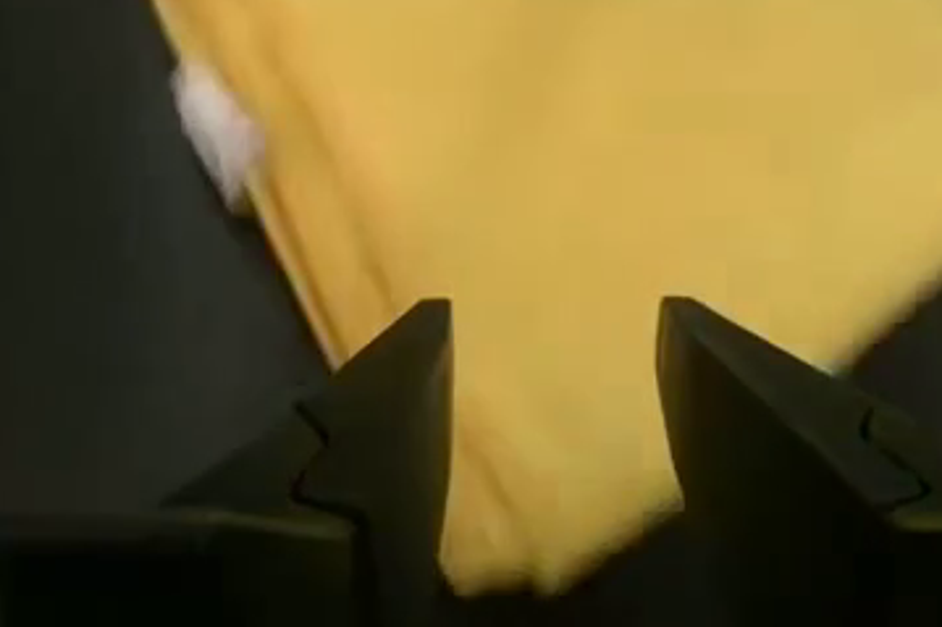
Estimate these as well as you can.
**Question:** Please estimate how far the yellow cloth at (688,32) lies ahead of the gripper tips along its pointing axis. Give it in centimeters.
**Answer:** 9.5

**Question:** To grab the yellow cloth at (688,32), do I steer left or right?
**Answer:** right

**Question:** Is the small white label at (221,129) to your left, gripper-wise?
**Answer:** yes

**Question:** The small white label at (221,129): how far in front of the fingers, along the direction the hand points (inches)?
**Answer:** 2.3

